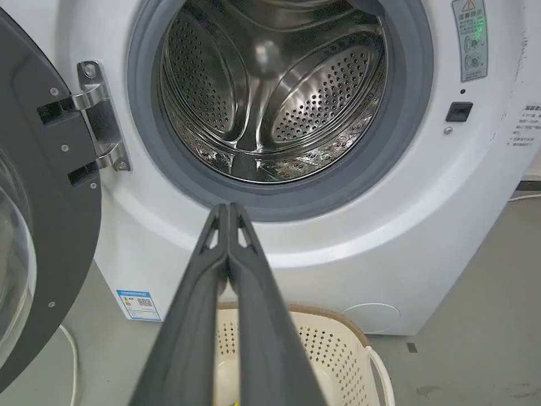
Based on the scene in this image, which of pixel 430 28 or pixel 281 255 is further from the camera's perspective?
pixel 281 255

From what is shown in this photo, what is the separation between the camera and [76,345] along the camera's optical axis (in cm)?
55.4

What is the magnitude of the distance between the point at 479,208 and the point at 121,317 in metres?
0.711

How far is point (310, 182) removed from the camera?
0.443m

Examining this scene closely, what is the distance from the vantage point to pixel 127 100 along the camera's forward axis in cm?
30.6

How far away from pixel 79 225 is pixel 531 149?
0.529m

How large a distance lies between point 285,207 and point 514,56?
11.43 inches

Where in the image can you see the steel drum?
[271,84]

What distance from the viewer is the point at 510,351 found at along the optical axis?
0.597m

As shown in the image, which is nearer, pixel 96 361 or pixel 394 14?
pixel 394 14

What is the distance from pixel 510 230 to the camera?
0.868 meters

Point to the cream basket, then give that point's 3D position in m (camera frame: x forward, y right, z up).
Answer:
[338,349], at (0.502, 0.117, -0.257)

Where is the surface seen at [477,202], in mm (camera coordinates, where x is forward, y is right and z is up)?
(373, 259, 0)

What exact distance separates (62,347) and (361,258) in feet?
2.133

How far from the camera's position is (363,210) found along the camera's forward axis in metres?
0.408

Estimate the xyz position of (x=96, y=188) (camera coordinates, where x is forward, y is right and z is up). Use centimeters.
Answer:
(31.3, -21.5, 1.7)

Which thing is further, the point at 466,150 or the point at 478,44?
the point at 466,150

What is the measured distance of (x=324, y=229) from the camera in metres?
0.429

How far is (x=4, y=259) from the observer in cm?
23.7

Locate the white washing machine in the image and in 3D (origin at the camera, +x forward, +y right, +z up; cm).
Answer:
(384, 248), at (42.3, 16.4, -6.6)
